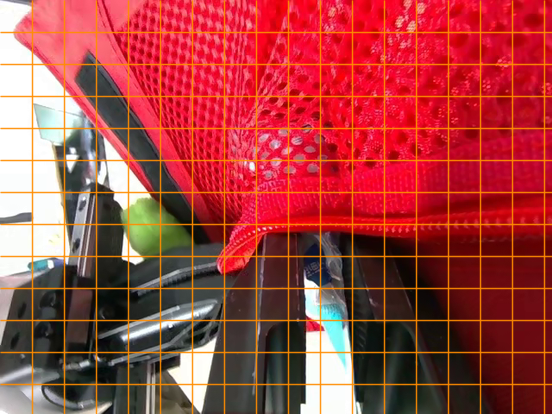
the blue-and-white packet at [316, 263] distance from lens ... 8.3 centimetres
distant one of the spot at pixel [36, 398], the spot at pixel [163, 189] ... The spot at pixel [163, 189]
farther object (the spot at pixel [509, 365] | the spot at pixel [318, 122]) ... The spot at pixel [318, 122]
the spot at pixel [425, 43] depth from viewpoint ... 6.7 centimetres
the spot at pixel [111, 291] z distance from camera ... 12.9 centimetres
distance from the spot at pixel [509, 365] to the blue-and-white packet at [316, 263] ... 4.3 centimetres
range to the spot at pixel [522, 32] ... 5.7 centimetres
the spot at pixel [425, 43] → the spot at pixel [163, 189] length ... 13.0 centimetres
